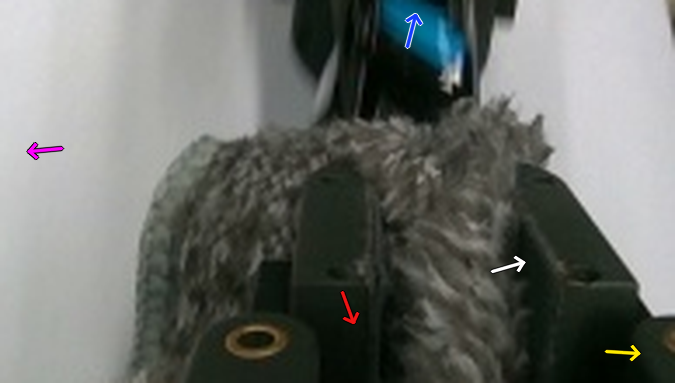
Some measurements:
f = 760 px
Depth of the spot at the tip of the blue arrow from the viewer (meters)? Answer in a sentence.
The distance from the camera to the spot at the tip of the blue arrow is 0.15 meters.
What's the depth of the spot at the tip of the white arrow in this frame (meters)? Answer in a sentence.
Along the camera's viewing axis, the spot at the tip of the white arrow is 0.08 meters out.
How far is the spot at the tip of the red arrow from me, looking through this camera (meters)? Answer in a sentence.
The depth of the spot at the tip of the red arrow is 0.07 meters.
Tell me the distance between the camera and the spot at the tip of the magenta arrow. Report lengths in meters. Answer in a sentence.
The distance between the lens and the spot at the tip of the magenta arrow is 0.19 meters.
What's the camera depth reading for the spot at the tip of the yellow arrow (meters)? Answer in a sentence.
The estimated depth of the spot at the tip of the yellow arrow from the camera is 0.07 meters.
